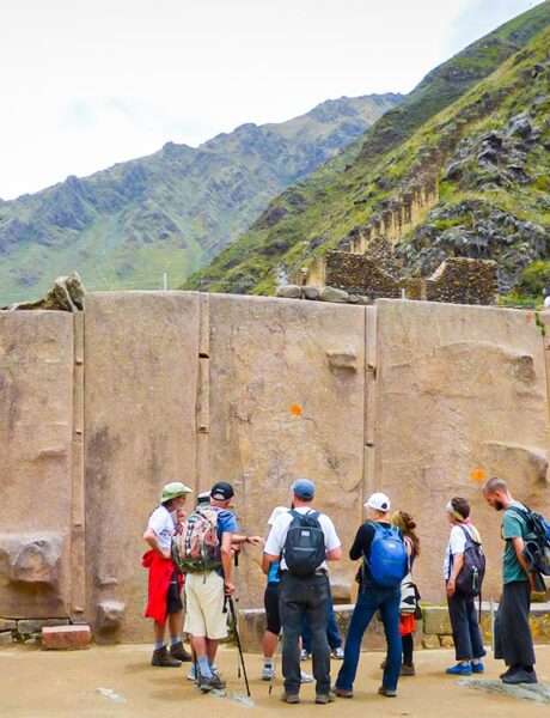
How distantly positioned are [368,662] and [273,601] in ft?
5.15

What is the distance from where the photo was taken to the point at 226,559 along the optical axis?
7.91 metres

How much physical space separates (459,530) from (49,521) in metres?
4.08

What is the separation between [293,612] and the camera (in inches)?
299

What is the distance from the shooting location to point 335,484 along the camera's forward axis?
11.1 meters

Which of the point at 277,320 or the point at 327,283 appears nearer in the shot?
the point at 277,320

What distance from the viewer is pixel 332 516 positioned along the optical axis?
1109cm

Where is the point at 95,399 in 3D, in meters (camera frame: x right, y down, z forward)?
(-1.86, 0.41, 10.48)

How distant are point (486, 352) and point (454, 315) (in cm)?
57

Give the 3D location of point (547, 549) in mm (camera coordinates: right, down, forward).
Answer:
(2106, 1477, 7863)

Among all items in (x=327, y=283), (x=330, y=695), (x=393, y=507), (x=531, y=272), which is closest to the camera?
(x=330, y=695)

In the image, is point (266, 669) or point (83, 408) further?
point (83, 408)

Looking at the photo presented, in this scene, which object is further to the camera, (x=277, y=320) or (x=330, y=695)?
(x=277, y=320)

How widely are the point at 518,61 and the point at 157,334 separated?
227 feet

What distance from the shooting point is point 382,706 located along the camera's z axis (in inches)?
302

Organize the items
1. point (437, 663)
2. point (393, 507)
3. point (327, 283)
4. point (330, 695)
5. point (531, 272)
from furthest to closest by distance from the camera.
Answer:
point (531, 272) > point (327, 283) > point (393, 507) > point (437, 663) > point (330, 695)

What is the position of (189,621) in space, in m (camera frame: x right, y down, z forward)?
(-0.67, 2.07, 7.99)

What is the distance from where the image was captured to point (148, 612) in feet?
29.5

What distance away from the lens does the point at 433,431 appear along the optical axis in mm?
11570

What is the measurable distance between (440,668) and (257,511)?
2.54 meters

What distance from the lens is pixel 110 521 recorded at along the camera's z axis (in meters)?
10.4

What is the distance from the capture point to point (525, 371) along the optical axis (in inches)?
475

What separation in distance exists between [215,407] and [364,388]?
5.76ft
